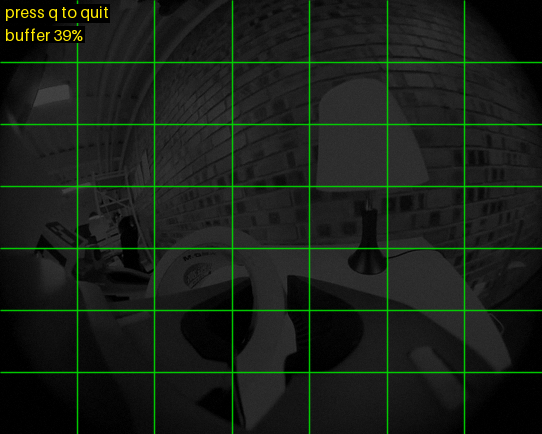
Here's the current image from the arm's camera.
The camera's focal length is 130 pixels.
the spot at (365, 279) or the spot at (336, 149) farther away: The spot at (365, 279)
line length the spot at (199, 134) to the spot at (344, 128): 24 inches
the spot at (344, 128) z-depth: 6 inches
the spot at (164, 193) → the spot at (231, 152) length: 30 inches
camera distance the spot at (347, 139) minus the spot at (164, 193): -25 inches
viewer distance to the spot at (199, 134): 19 inches
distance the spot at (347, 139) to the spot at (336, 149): 1 inch
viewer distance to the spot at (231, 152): 18 inches
